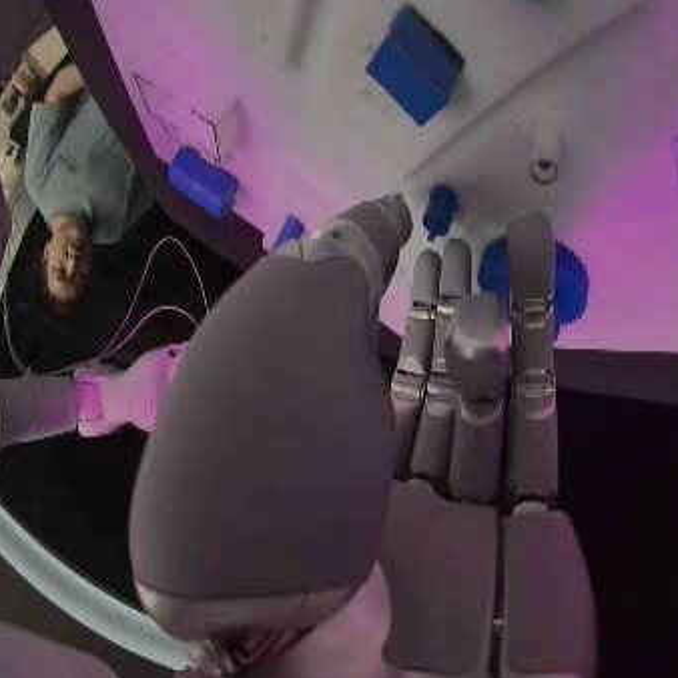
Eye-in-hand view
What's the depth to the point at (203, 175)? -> Approximately 20.4 cm.
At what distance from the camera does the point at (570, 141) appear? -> Depth: 6.1 cm.
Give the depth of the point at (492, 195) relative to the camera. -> The point at (492, 195) sits about 10.5 cm away.
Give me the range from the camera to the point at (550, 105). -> The point at (550, 105) sits about 5.6 cm away.
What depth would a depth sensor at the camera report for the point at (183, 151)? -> Depth: 19.6 cm.
